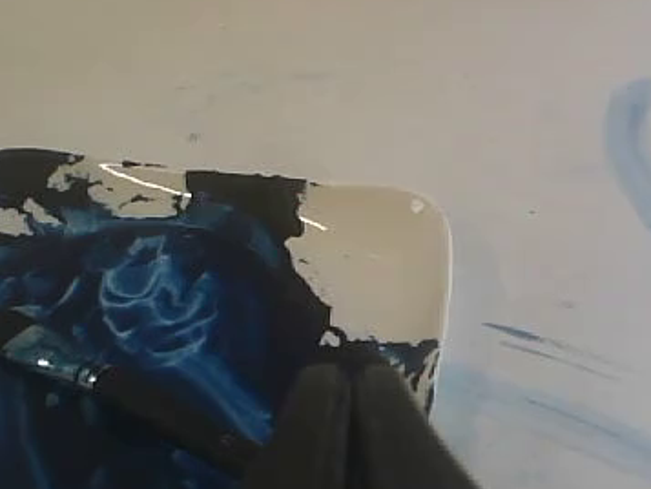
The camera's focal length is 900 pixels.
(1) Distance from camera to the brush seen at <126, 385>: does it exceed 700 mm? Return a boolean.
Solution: false
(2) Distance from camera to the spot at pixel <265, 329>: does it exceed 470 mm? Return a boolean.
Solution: false
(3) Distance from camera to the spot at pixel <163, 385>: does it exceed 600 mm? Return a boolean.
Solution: false
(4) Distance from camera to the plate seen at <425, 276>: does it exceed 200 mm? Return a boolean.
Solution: true
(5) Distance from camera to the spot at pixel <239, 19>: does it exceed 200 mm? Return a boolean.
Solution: true
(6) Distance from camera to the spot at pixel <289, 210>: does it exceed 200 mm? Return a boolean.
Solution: true
